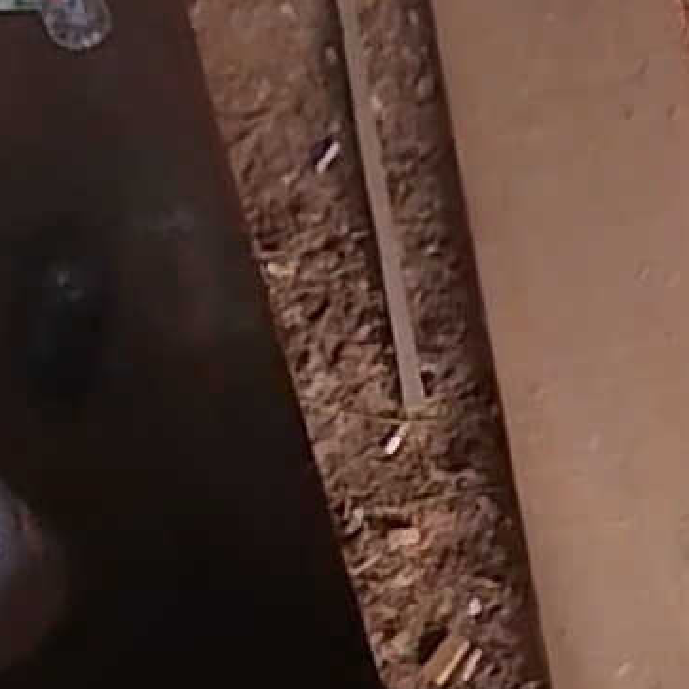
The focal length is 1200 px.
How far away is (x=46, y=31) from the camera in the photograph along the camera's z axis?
105.8cm

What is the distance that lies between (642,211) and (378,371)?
33.8 centimetres

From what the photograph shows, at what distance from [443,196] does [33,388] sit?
0.626 meters

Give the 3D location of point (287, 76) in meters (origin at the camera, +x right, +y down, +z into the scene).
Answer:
(-0.067, -0.327, 1.529)

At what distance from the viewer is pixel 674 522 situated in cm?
111.5

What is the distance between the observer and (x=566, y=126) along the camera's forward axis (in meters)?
1.377

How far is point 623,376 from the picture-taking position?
1.196 meters

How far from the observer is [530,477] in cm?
117.4

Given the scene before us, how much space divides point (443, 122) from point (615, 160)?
0.740ft

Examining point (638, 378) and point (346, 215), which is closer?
point (638, 378)

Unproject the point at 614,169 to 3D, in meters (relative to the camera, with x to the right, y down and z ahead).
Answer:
(0.301, -0.194, 1.340)

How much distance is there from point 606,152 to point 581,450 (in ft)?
1.233

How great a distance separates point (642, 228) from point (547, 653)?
1.577ft

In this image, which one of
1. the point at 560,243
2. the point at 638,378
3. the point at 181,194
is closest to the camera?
the point at 181,194

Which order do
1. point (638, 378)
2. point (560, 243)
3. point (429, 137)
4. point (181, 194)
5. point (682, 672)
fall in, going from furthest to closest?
point (429, 137) > point (560, 243) > point (638, 378) > point (682, 672) > point (181, 194)

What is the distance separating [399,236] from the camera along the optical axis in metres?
1.361

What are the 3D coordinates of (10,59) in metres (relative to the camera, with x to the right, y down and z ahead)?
(-0.275, -0.234, 1.058)

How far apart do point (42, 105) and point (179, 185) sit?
0.495 ft

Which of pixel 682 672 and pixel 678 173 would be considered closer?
pixel 682 672

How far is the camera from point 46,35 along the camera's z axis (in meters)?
1.059

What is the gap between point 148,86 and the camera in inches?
41.11

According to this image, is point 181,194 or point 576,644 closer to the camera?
point 181,194

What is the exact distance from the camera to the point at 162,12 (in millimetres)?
1075
